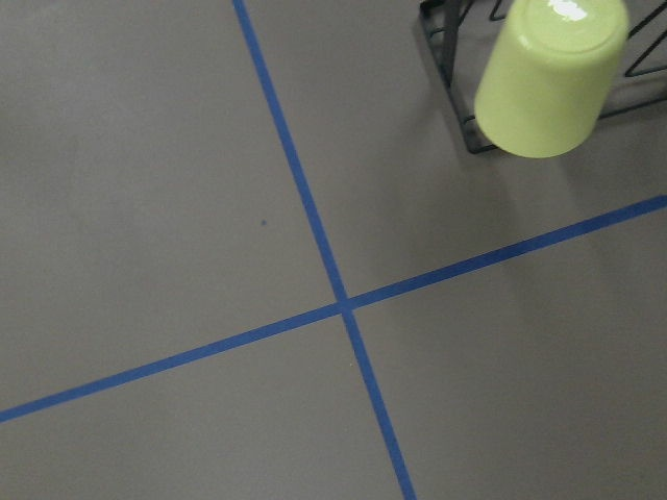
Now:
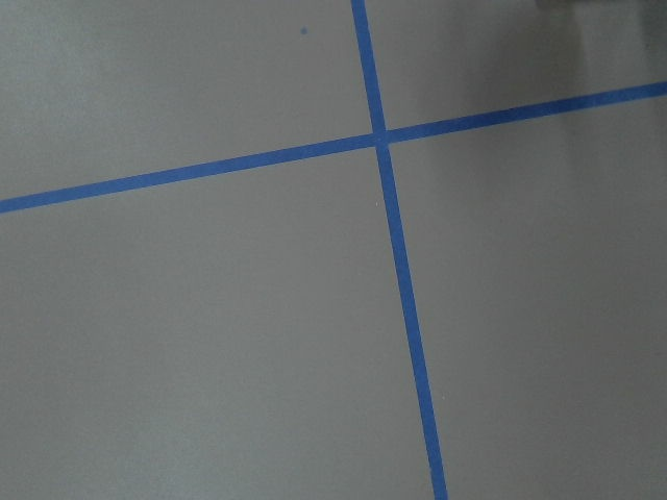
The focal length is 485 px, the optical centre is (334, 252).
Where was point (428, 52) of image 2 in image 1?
[373, 225]
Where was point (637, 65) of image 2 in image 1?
[566, 205]
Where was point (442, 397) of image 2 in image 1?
out of view
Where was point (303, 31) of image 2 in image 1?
[265, 224]
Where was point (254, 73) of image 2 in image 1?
[230, 265]
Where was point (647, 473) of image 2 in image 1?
out of view
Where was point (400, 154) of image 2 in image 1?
[364, 318]
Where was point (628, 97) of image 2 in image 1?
[564, 236]
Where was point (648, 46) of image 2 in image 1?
[574, 186]
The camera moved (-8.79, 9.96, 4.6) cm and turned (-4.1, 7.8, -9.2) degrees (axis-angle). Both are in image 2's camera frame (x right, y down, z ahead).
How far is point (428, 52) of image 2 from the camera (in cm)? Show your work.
Same point in image 1: (373, 225)
Lens distortion: small
With the camera's turn undone = (373, 225) rotated by (4.1, -7.8, 9.2) degrees = (314, 192)
Disparity in y = 192 - 52 = 140 px
Pixels from centre = 192 - 252 = -60 px
Depth = (focal length * move down - pixels from centre * move ahead) / disparity = (485 * 9.96 - (-60) * 4.6) / 140 = (4830.6 - (-276)) / 140 = 5106.6 / 140 = 36.5 cm
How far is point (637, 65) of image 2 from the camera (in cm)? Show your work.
Same point in image 1: (566, 205)
Lens distortion: small
With the camera's turn undone = (566, 205) rotated by (4.1, -7.8, 9.2) degrees = (498, 204)
Disparity in x = 498 - 637 = -139 px
Pixels from centre = 498 - 334 = 164 px
Depth = (focal length * move right - pixels from centre * move ahead) / disparity = (485 * (-8.79) - 164 * 4.6) / (-139) = (-4263.15 - 754.4) / (-139) = -5017.55 / (-139) = 36.1 cm
